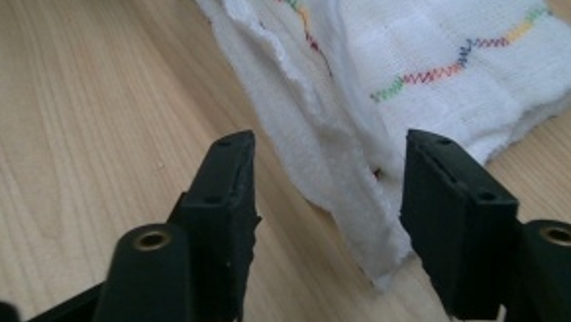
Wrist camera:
is the point at column 340, row 175 nearer to camera compared to the point at column 289, row 12
Reply YES or NO.
=> YES.
Depth-wise, which is further back, the point at column 8, row 252 or the point at column 163, row 24? Tell me briefly.
=> The point at column 163, row 24 is further.
Looking at this photo, what's the depth of the multicoloured zigzag stitch at column 460, row 55? Answer in mm. Tell me briefly.
=> Its depth is about 151 mm.
The multicoloured zigzag stitch at column 460, row 55 from the point at column 83, row 189, distance? Answer in mm. Tell me briefly.
=> Roughly 140 mm in a straight line.
Depth of the point at column 83, row 189 from the viewer? Answer in mm. Tell me briefly.
=> The point at column 83, row 189 sits about 146 mm away.
Find the depth of the point at column 403, row 105. Answer in mm. Tell me briefly.
=> It's about 139 mm away.
how far away is the point at column 59, row 169 from the camera in this shot
Answer in mm. Tell me briefly.
=> About 149 mm from the camera.
